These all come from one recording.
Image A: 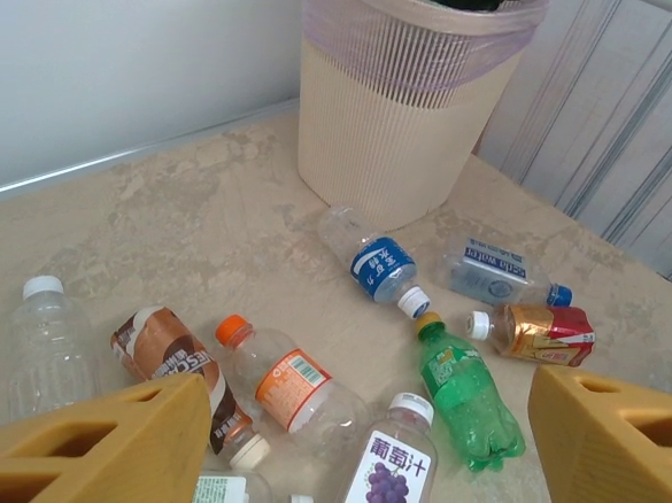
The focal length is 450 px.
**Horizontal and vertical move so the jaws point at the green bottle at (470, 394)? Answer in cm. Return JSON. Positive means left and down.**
{"left_cm": -9.6, "down_cm": 24.3}

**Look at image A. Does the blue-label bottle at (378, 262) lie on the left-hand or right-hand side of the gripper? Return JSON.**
{"answer": "right"}

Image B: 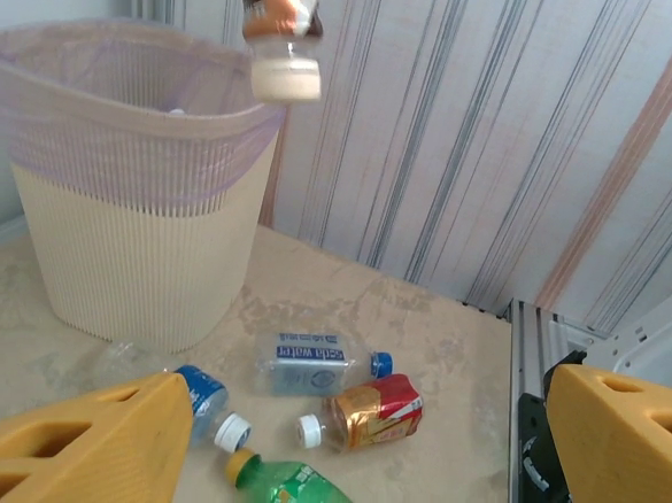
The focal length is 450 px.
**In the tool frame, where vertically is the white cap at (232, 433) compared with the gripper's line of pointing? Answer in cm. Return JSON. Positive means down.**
{"down_cm": 28.2}

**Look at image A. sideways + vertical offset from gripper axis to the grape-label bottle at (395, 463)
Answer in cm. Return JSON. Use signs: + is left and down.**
{"left_cm": -2.5, "down_cm": 25.8}

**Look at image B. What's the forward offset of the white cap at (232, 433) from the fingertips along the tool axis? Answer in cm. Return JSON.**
{"answer_cm": 21.5}

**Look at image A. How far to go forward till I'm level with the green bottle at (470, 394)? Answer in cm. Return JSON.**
{"answer_cm": 22.7}

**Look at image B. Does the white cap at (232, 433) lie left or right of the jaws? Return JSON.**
{"answer": "left"}

